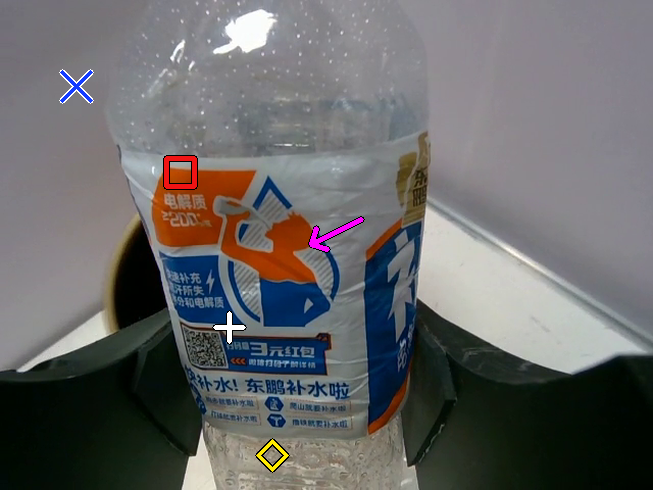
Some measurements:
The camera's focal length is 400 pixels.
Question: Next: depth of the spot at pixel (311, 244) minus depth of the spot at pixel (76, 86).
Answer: My estimate is -0.336 metres.

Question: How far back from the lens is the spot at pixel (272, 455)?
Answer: That's 0.103 metres.

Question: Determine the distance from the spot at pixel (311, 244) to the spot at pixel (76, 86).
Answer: Best guess: 0.453 metres.

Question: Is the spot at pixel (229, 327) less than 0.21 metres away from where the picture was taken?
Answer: Yes.

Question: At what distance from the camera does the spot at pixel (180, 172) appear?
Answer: Somewhere near 0.072 metres.

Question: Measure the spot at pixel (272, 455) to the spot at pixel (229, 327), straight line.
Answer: 0.041 metres

